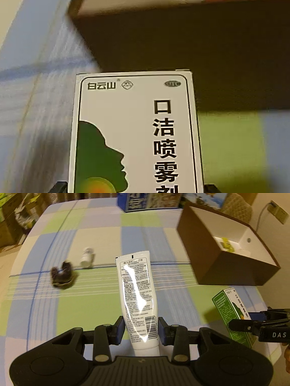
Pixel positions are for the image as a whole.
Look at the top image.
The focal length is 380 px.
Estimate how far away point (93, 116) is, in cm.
15.0
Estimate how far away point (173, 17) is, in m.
0.224
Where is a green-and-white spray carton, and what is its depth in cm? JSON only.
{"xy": [137, 182], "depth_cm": 13.6}
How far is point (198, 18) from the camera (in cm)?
22.0
